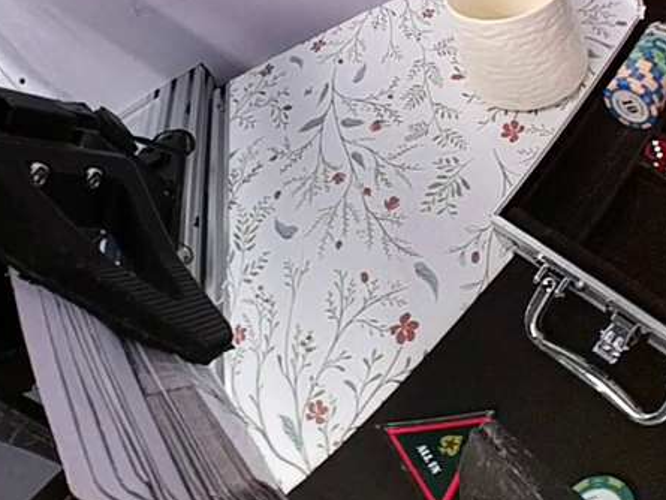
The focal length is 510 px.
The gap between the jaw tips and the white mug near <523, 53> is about 29.7 cm.
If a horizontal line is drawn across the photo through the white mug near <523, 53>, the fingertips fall below it.
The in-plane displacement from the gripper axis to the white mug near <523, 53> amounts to 15.1 cm to the right and 4.1 cm up.
